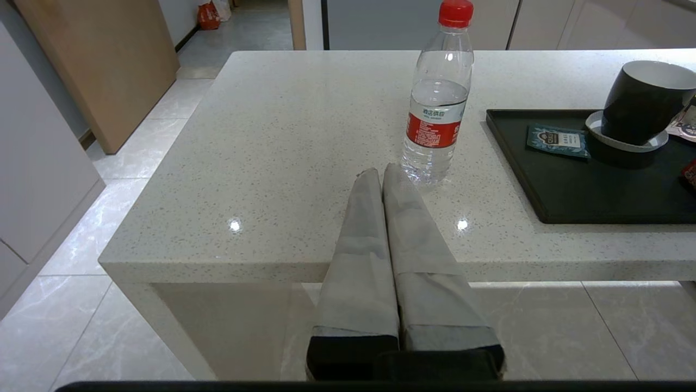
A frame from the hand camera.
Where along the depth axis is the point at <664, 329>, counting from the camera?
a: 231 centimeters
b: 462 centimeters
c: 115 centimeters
c
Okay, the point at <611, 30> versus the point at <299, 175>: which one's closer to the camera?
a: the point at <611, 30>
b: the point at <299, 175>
b
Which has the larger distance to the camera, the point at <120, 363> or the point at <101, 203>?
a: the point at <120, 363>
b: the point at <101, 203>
b
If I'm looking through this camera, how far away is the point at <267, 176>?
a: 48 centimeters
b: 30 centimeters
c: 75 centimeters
a
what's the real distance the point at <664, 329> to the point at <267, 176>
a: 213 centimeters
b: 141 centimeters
b
